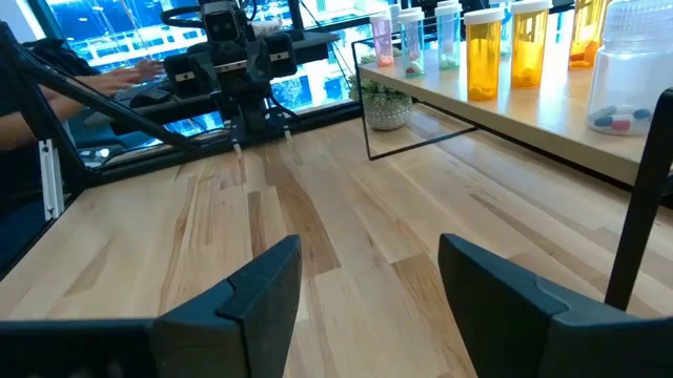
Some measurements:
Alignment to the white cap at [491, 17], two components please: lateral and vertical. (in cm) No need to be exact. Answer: right by 9 cm, up by 8 cm
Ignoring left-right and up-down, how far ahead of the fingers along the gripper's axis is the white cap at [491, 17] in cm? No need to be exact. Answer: approximately 16 cm
